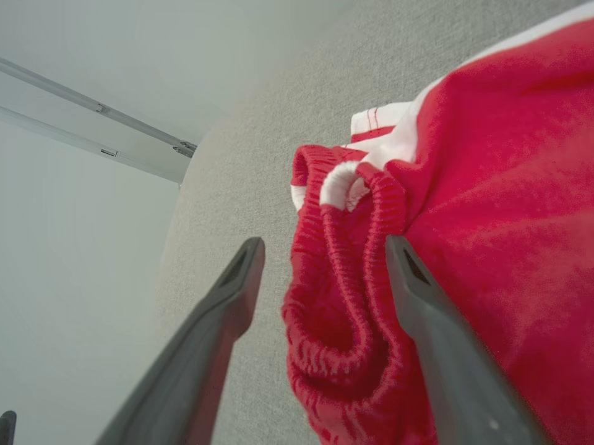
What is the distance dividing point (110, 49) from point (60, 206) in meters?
0.417

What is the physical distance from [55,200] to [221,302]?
2.923ft

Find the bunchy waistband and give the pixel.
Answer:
(345,291)

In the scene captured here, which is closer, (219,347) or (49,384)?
(219,347)

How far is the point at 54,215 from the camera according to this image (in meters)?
0.757

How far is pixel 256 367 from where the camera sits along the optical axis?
0.223 meters

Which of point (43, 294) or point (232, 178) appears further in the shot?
point (43, 294)

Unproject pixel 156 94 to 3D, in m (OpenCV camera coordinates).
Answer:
(-0.420, -0.382, 0.924)

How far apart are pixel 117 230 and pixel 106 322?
0.239 metres

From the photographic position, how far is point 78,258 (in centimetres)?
77.7

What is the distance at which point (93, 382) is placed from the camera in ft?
2.452

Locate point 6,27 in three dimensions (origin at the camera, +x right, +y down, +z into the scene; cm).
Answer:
(-74.6, -50.1, 76.9)

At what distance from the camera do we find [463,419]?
0.056 meters

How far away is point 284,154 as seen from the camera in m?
0.290

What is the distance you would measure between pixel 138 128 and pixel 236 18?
631mm

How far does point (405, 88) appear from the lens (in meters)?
0.198

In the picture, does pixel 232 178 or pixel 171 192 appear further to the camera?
pixel 171 192

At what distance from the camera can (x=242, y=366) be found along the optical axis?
0.237 m
